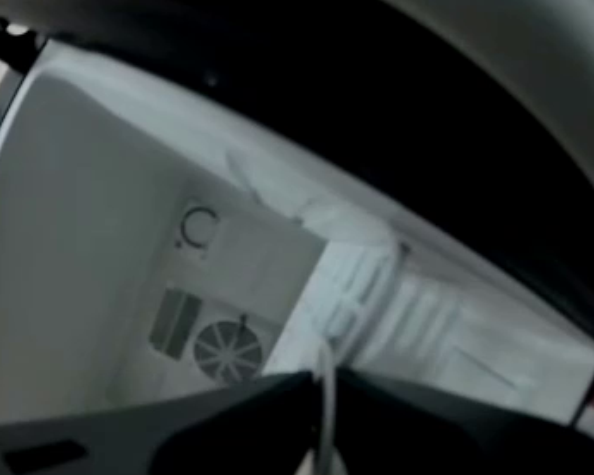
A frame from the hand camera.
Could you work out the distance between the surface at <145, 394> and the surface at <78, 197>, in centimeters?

My estimate is 27.7cm.

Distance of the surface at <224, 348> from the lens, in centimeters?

The surface at <224, 348> sits about 28.7cm away.

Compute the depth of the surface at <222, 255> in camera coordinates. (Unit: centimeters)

29.0cm from the camera.

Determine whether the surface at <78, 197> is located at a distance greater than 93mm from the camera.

Yes

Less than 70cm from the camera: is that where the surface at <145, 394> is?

Yes

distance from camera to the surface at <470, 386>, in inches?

8.6in.

